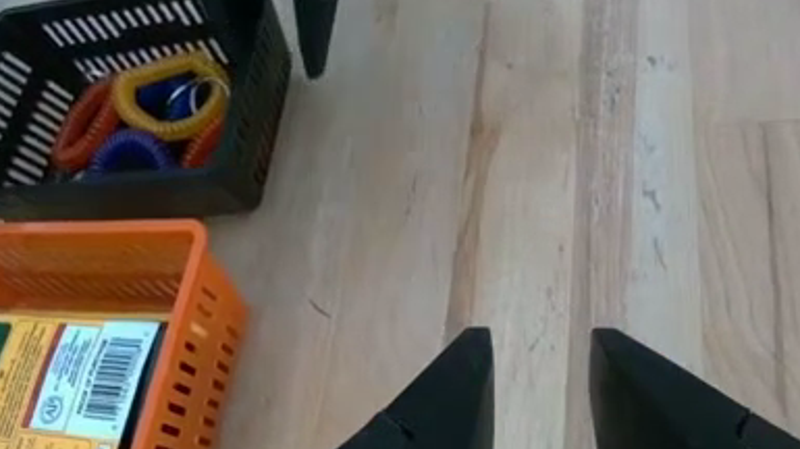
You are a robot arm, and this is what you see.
Next target the yellow-and-green crayon box at pixel (13, 398): what gripper-frame move gets the fingertips there? [metres]

left: 0.177, down: 0.083, forward: 0.109

